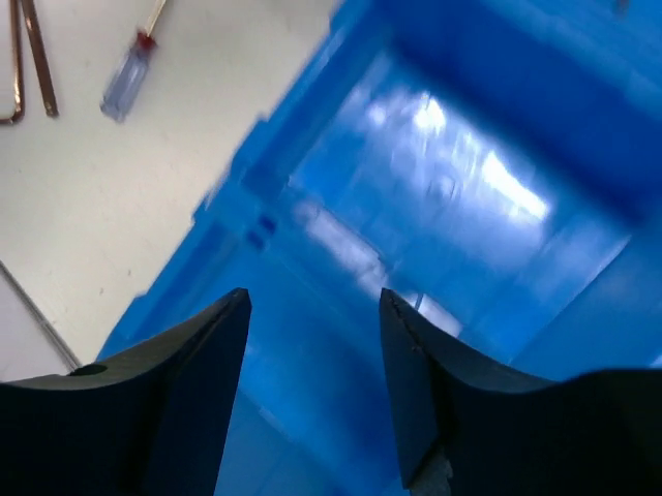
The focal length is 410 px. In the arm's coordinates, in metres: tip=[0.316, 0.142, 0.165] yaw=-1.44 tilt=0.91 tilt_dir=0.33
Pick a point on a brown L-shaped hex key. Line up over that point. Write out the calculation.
Brown L-shaped hex key: at (19, 80)
Where the gripper would land: (338, 289)
Gap right in the image ~ -0.327 m
Gap up in the image ~ 0.174 m
Image right, in the arm's axes = (cos(yaw), sin(yaw)) = (cos(-1.44), sin(-1.44)) = (0.130, -0.991)
Image up, in the arm's axes = (-sin(yaw), cos(yaw)) = (0.991, 0.130)
Move = gap right * image right + gap up * image up = -0.327 * (0.130, -0.991) + 0.174 * (0.991, 0.130) = (0.130, 0.347) m
Target = tip + move = (0.316, 0.142) + (0.130, 0.347) = (0.446, 0.489) m
Length of the move = sqrt(0.130**2 + 0.347**2) = 0.371 m
Already lined up (within 0.02 m)? 0.371 >= 0.02, so no
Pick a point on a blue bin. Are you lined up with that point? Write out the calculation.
Blue bin: at (453, 159)
Where the gripper would land: (338, 289)
Gap right in the image ~ 0.056 m
Gap up in the image ~ 0.081 m
Image right, in the arm's axes = (cos(yaw), sin(yaw)) = (cos(-1.44), sin(-1.44)) = (0.130, -0.991)
Image up, in the arm's axes = (-sin(yaw), cos(yaw)) = (0.991, 0.130)
Move = gap right * image right + gap up * image up = 0.056 * (0.130, -0.991) + 0.081 * (0.991, 0.130) = (0.088, -0.045) m
Target = tip + move = (0.316, 0.142) + (0.088, -0.045) = (0.404, 0.097) m
Length of the move = sqrt(0.088**2 + (-0.045)**2) = 0.099 m
Lined up (within 0.02 m)? 0.099 >= 0.02, so no
